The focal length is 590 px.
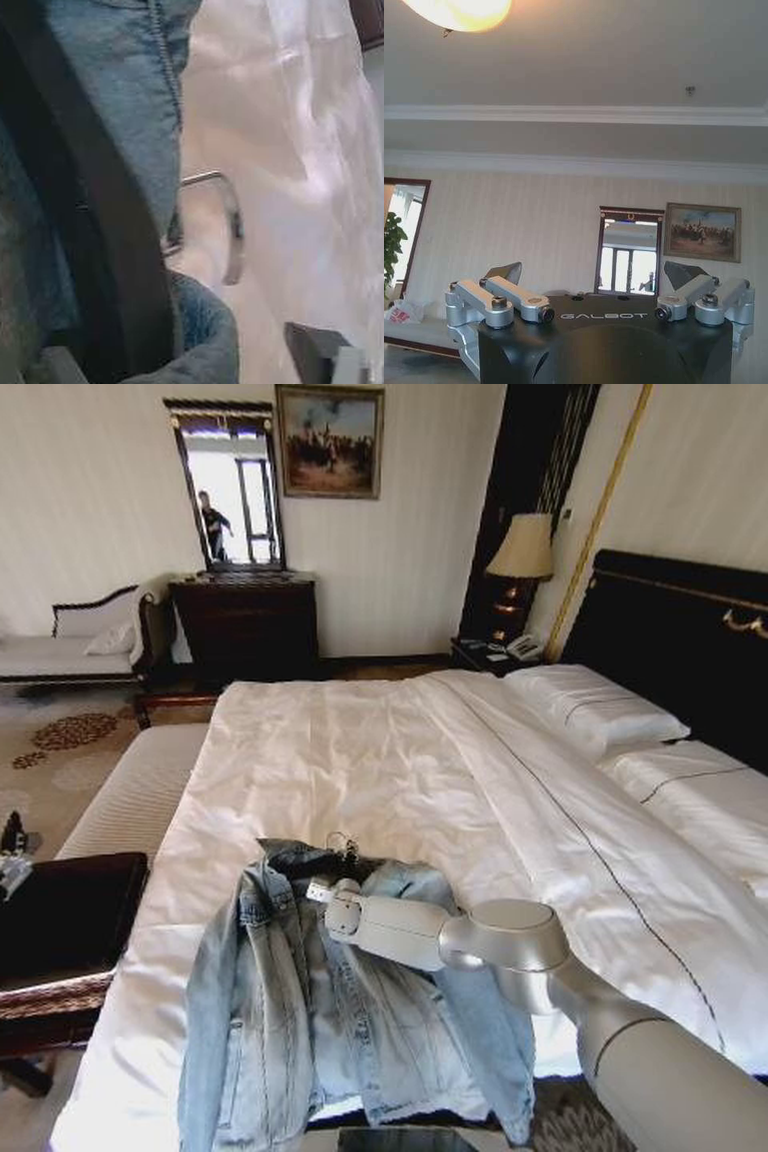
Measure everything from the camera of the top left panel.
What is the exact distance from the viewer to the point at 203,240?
0.985 feet

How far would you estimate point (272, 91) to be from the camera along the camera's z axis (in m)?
0.424

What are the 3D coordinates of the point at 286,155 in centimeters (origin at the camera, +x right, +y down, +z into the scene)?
(6.8, -2.7, 43.3)

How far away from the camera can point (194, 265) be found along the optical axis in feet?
0.931

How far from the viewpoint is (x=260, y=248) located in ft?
1.198

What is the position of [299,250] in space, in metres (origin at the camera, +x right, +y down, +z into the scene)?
(0.075, 0.041, 0.418)

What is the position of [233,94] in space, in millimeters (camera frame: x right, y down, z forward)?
(25, -59, 360)

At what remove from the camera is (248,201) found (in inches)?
14.25

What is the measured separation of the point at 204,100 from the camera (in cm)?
32.8

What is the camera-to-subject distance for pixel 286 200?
41.2 centimetres

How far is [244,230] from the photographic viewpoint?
1.142 ft

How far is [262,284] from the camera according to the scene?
357 mm
